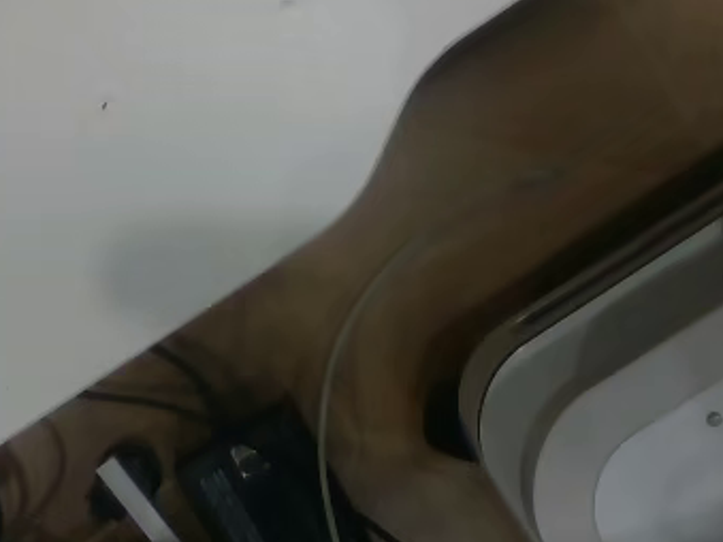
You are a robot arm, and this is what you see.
- real distance the spot at pixel x=105, y=165 to the spot at pixel x=561, y=203: 710 mm
- the spot at pixel x=561, y=203 depth: 1054 mm
- the spot at pixel x=182, y=218 depth value: 386 mm
- depth reading for the spot at pixel x=212, y=92: 384 mm
